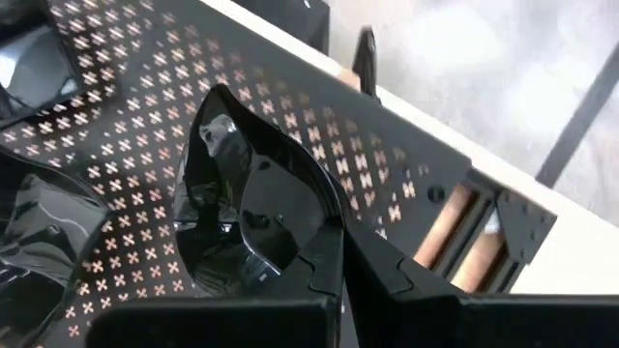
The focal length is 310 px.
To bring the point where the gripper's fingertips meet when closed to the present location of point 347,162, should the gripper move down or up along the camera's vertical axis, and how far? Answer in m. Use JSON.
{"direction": "up", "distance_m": 0.025}

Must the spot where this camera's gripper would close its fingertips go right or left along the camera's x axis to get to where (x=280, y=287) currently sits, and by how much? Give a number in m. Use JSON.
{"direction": "left", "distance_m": 0.017}

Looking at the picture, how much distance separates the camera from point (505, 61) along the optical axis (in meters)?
1.135

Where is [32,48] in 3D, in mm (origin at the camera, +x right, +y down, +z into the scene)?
(-165, -73, 181)

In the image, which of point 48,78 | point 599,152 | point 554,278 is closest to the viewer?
point 48,78

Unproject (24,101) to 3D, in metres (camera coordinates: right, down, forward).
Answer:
(-0.167, -0.041, 0.178)

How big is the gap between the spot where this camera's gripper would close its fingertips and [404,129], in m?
0.095

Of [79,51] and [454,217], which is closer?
[79,51]

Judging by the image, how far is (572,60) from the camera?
112.9 centimetres

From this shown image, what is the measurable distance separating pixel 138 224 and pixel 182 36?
0.116 metres

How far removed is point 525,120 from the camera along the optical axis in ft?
3.685

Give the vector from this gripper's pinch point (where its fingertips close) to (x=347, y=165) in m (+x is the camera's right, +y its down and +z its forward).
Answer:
(0.008, -0.023, 0.075)

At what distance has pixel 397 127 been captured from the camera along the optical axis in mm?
182

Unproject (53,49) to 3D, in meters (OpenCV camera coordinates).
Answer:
(-0.151, -0.072, 0.179)

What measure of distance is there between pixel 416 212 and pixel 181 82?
159 millimetres

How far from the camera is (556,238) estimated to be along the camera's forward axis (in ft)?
1.036

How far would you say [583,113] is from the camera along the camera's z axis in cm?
112.0

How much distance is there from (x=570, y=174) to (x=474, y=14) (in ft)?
2.215

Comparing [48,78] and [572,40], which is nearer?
[48,78]

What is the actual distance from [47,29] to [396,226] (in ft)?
0.759

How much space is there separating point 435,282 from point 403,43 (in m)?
1.230

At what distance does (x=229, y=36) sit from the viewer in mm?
186

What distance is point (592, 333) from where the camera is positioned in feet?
0.119

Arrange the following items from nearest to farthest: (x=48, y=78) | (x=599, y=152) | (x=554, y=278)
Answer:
1. (x=48, y=78)
2. (x=554, y=278)
3. (x=599, y=152)

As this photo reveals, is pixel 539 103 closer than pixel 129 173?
No

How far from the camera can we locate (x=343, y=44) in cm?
115.1

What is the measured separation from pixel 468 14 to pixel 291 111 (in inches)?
49.15
